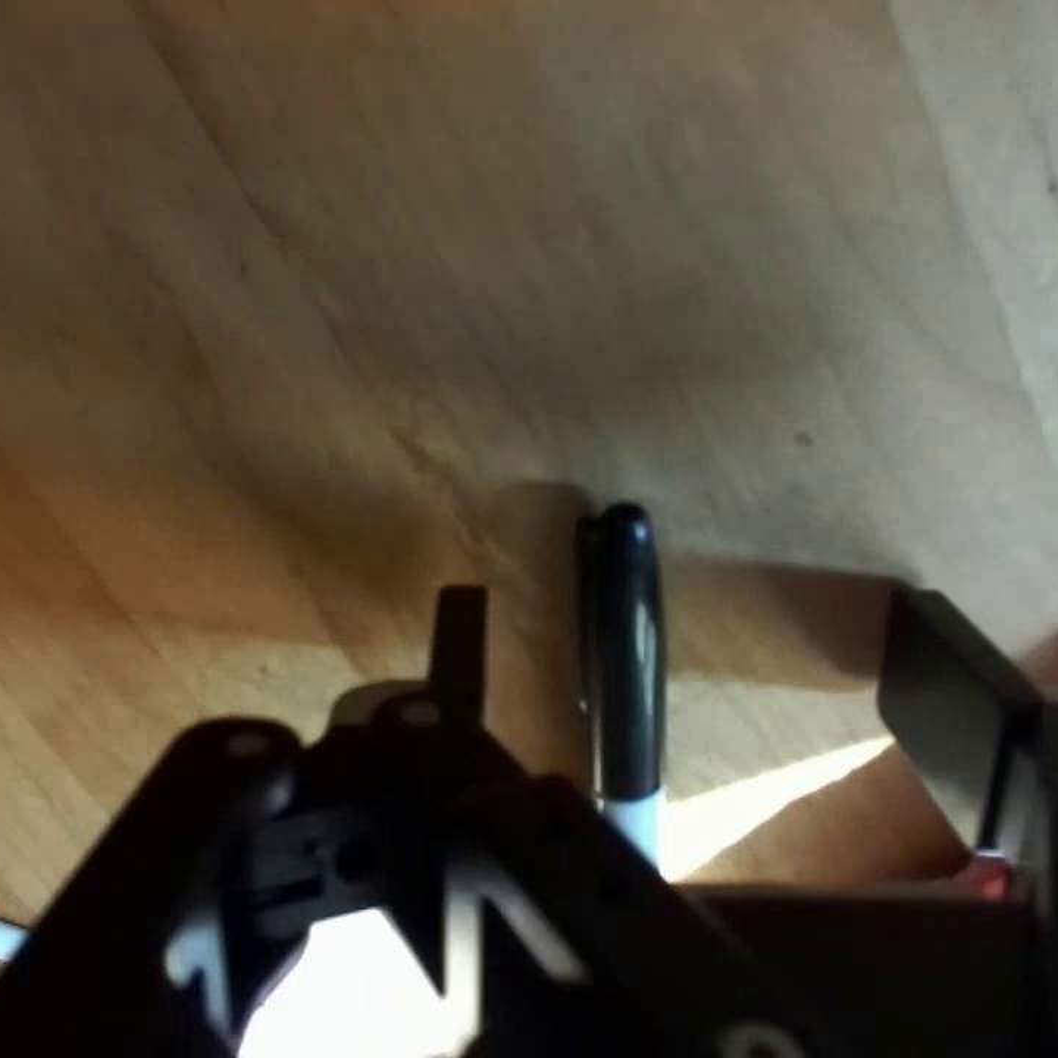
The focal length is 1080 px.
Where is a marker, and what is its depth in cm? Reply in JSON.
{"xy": [628, 661], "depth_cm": 16.6}
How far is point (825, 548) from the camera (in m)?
0.164
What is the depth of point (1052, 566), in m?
0.160
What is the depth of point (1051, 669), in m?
0.168
